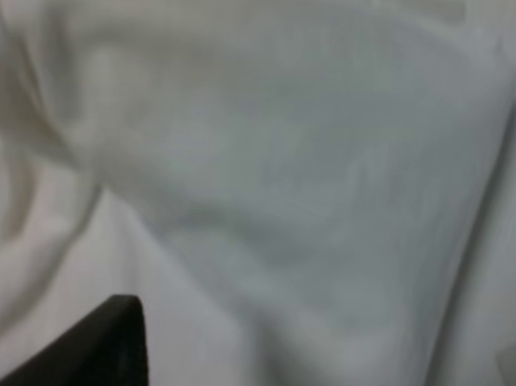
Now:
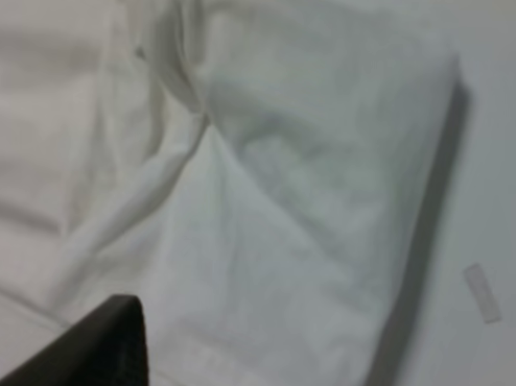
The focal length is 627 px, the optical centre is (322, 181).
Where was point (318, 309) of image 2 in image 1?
out of view
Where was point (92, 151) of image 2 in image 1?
out of view
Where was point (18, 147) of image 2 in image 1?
out of view
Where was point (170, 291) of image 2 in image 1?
out of view
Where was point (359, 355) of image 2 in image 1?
out of view
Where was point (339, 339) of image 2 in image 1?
out of view
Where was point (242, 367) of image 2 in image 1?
out of view
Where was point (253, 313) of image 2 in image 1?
out of view
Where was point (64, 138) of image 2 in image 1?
out of view
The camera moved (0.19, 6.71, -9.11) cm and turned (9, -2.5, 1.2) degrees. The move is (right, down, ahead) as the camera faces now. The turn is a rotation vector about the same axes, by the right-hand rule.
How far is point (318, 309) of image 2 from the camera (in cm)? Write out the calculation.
In image 1: out of view, so can't triangulate
Depth ~ 25.7 cm
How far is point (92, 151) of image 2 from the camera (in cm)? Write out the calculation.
In image 1: out of view, so can't triangulate
Depth ~ 28.4 cm
